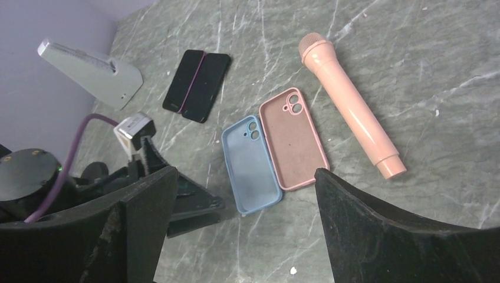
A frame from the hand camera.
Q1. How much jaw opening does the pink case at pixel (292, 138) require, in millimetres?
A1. 78 millimetres

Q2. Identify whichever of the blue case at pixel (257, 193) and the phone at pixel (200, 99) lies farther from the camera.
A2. The phone

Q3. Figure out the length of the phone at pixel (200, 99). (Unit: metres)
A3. 0.146 metres

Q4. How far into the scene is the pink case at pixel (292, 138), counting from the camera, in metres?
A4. 0.385 metres

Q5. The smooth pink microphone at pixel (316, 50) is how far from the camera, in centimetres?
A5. 35.8 centimetres

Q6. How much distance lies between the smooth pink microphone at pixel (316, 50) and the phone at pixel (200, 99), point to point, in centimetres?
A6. 25.3 centimetres

